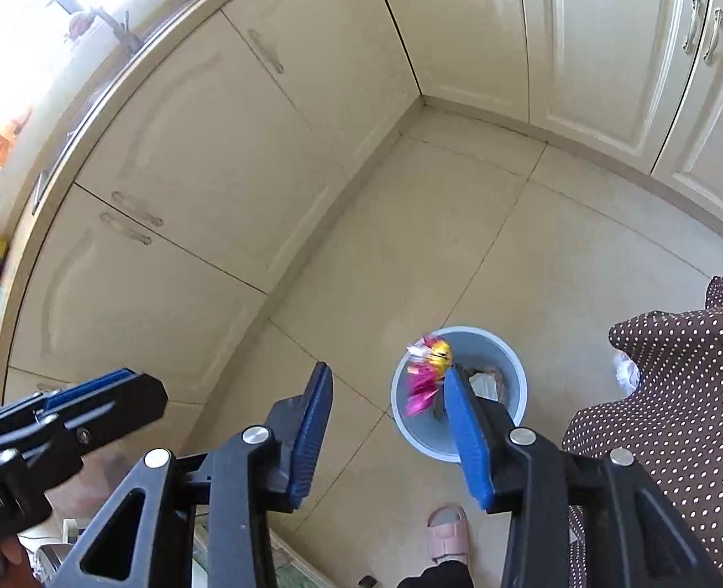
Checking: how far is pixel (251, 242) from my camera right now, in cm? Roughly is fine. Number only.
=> 84
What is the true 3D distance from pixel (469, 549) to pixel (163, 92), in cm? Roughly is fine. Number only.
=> 120
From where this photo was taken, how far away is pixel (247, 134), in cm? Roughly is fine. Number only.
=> 67
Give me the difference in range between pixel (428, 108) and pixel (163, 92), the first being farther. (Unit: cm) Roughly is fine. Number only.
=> 64
